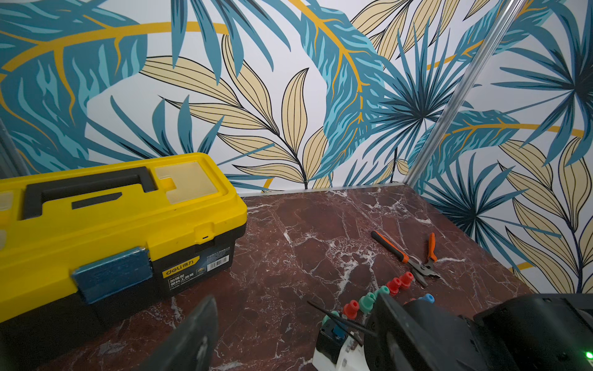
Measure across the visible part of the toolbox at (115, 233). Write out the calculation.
Physical size ~ 21.6 cm
Edge pixels: (106, 165), (127, 316)
Apparent size = sqrt((127 - 106)**2 + (316 - 165)**2) = 152 px
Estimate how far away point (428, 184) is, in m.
0.91
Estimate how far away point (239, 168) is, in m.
0.60
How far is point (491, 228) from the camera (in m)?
0.72
